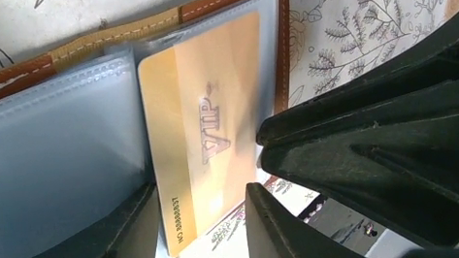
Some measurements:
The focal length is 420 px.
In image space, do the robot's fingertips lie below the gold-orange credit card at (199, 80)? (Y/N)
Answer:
Y
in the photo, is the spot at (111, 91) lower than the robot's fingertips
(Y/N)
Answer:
N
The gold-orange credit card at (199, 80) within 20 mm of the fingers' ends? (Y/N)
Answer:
N
